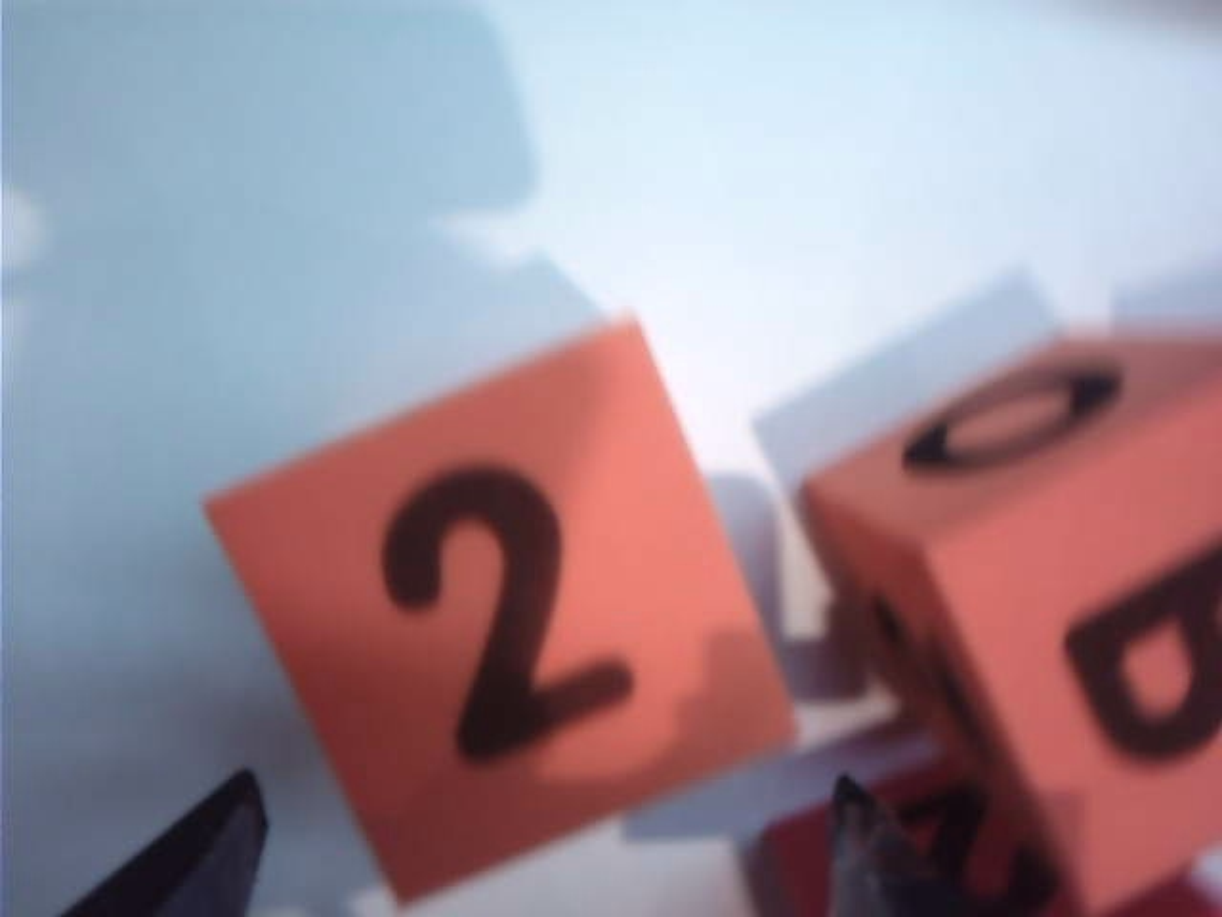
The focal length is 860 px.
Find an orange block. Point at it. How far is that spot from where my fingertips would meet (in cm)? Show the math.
Where the fingertips would meet: pixel (542, 808), depth ≈ 9.5 cm
Orange block: pixel (493, 583), depth ≈ 9.5 cm
Forward = object depth - fingertip depth = 9.5 - 9.5 = 0.0 cm
Right of the fingertips ≈ -0.5 cm
Down from the fingertips ≈ -2.4 cm
Distance = √(forward² + right² + down²) = √(0.0² + (-0.5)² + (-2.4)²) = 2.5 cm
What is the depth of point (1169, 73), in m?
0.14
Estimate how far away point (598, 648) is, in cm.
9.7
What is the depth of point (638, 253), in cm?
14.1
